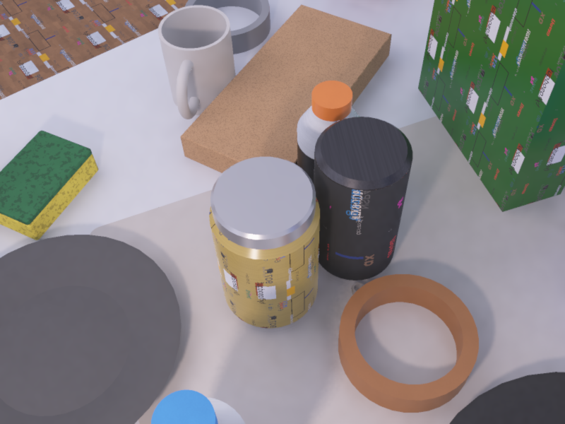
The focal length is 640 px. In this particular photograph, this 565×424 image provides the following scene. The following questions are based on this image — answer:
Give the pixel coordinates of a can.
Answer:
[360,194]

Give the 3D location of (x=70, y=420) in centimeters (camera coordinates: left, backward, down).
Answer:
(14.5, -44.3, 14.3)

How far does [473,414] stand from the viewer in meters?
0.424

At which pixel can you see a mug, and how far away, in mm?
[196,63], 575 mm

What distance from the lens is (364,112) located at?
24.52 inches

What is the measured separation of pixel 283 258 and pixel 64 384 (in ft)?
0.626

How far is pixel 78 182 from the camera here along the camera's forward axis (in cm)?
56.4

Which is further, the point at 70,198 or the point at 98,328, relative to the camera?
the point at 70,198

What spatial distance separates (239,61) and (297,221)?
324mm

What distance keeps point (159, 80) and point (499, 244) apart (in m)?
0.367

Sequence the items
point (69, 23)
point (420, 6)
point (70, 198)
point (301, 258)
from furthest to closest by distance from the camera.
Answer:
1. point (69, 23)
2. point (420, 6)
3. point (70, 198)
4. point (301, 258)

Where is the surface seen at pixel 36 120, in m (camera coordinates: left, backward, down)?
(0.241, -0.629, -0.089)

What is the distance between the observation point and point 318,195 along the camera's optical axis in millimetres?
451

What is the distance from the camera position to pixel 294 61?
628mm

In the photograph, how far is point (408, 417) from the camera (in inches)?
17.51

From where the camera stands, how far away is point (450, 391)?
430mm

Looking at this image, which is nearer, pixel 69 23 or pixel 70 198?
pixel 70 198

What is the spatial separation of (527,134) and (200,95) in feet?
0.961

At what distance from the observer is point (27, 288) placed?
0.507m

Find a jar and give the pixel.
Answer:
(266, 240)
